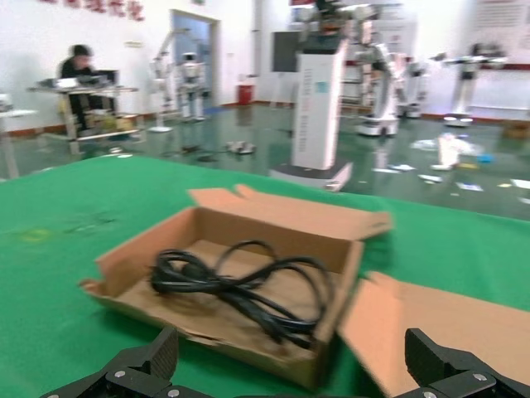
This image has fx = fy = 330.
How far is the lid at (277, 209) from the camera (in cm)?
50.7
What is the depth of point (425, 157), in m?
4.149
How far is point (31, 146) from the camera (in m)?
4.190
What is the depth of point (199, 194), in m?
0.538
